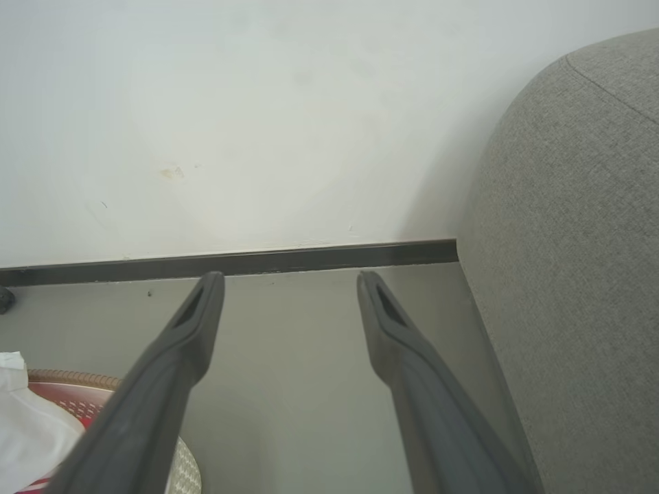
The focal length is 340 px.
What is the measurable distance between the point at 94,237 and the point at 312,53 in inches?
17.50

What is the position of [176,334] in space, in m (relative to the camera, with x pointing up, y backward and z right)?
(-0.023, -0.084, -0.040)

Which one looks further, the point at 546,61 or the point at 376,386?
the point at 376,386

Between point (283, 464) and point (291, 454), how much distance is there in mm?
14

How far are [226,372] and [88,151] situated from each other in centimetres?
35.2

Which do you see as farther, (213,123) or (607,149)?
(213,123)

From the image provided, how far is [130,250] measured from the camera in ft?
1.785

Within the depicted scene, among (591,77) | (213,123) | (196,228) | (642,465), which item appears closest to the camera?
(642,465)

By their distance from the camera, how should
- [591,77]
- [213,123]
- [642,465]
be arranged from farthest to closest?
[213,123] > [591,77] > [642,465]

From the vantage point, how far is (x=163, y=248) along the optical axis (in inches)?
21.21

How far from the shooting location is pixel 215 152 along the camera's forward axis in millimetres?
427

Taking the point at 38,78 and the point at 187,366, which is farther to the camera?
the point at 38,78

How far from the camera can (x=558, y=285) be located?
23.7 cm

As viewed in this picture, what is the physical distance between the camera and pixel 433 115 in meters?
0.395

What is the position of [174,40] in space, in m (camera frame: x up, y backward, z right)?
(0.213, -0.344, -0.159)

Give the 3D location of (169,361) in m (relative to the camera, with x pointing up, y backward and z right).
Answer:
(-0.027, -0.075, -0.038)

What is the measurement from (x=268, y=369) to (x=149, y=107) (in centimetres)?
36.3

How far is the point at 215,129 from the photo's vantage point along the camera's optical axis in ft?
1.337

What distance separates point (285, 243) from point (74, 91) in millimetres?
327

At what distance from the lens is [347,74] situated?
36.7cm

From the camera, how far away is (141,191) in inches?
18.33

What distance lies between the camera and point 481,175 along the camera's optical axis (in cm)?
37.6

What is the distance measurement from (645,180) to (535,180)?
0.281 ft
